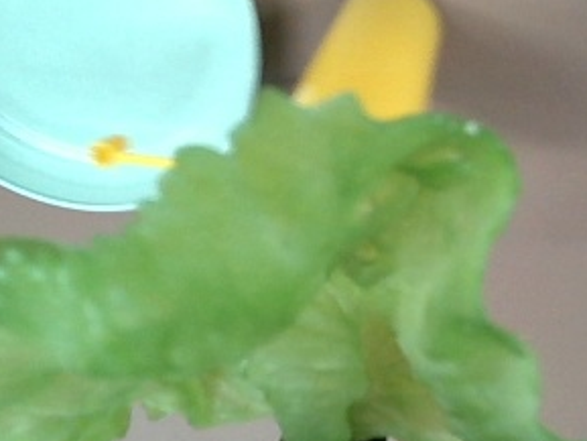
How far is the lettuce leaf at (244, 299) from me, looking through this camera? Answer in mm. Digits only. 133
How much distance lies between the surface at (551, 389) and the lettuce leaf at (244, 299), point to point? Answer in mm. Digits only. 376
Could you figure out which of the surface at (551, 389) and the surface at (191, 297) is farther away? surface at (551, 389)
